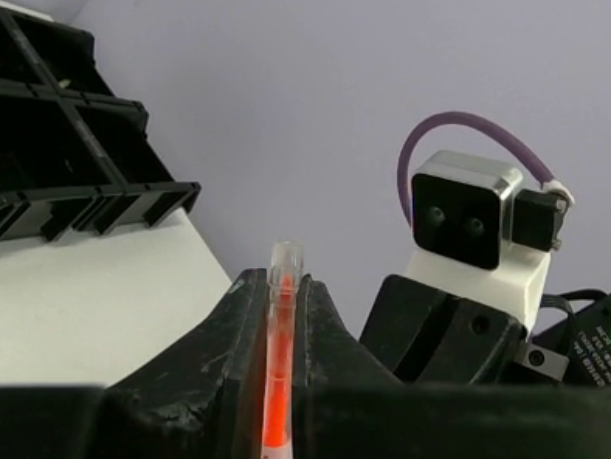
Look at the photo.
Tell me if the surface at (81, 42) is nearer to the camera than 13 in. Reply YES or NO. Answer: NO
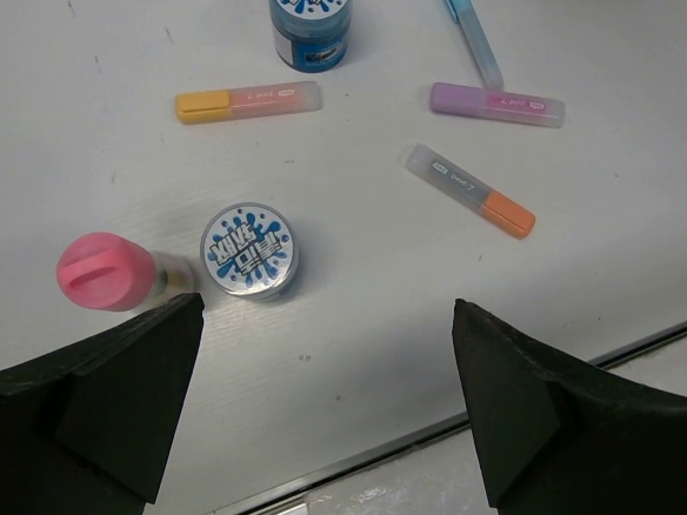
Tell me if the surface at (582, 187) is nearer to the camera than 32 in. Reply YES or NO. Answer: YES
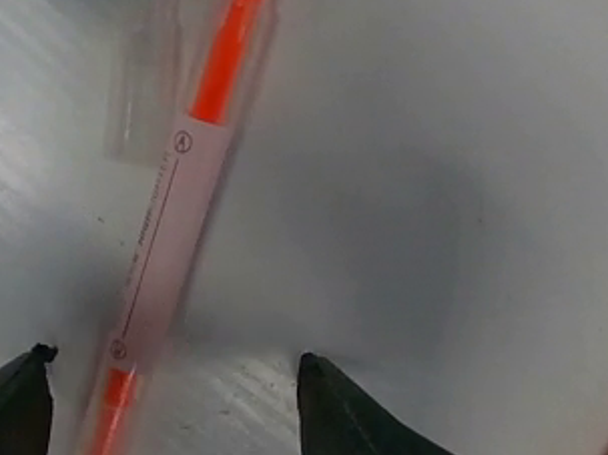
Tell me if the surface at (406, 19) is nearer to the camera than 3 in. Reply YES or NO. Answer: NO
